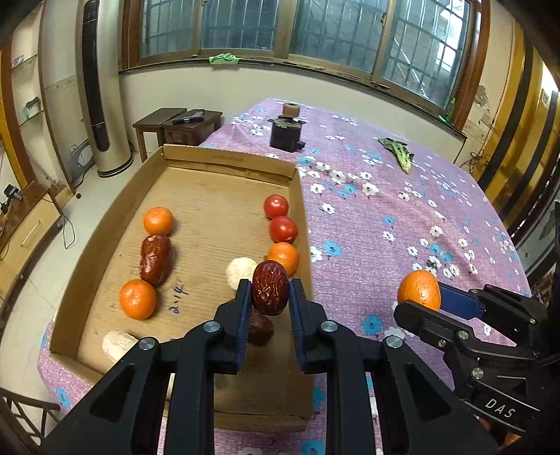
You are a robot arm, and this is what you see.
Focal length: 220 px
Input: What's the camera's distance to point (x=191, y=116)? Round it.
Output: Approximately 118 cm.
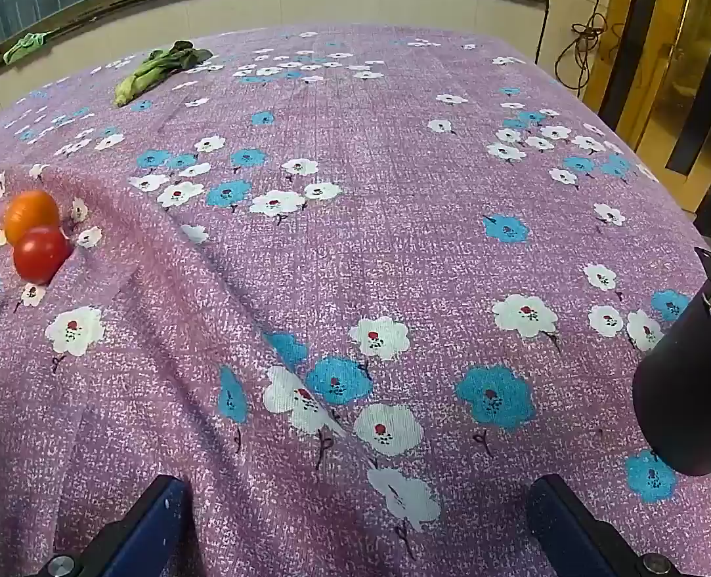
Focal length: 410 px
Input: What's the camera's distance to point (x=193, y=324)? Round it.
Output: Approximately 13 cm.
